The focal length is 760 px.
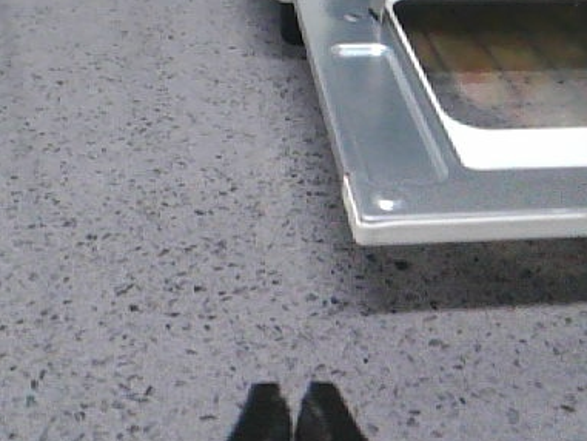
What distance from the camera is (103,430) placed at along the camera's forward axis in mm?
166

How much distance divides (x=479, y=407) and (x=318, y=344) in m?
0.040

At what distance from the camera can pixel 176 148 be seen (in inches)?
10.13

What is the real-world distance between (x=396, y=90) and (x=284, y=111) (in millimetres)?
71

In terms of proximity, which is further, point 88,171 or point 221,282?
point 88,171

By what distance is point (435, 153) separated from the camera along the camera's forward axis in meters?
0.189

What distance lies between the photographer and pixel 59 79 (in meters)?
0.297

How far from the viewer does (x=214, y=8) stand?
0.357m

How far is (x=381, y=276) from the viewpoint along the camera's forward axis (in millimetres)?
205

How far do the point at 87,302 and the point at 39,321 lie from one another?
1.2 cm

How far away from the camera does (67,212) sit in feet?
0.748

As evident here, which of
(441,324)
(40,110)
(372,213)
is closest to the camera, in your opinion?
(372,213)

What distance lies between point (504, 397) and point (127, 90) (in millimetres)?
185

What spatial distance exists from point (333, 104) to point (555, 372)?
0.089 meters

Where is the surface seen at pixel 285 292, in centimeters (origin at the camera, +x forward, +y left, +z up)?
(20.0, 0.2, -1.9)

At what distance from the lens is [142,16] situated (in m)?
0.348

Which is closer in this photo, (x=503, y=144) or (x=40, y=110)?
(x=503, y=144)

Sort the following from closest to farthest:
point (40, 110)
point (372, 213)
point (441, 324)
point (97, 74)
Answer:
point (372, 213) < point (441, 324) < point (40, 110) < point (97, 74)

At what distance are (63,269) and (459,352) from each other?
10.7 cm

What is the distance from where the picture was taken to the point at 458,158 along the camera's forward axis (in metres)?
0.188

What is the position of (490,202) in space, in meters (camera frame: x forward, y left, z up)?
(0.173, -0.045, 0.004)

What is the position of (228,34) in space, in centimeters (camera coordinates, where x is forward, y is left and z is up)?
(33.3, 2.8, 8.1)

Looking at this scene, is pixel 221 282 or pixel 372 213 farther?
pixel 221 282
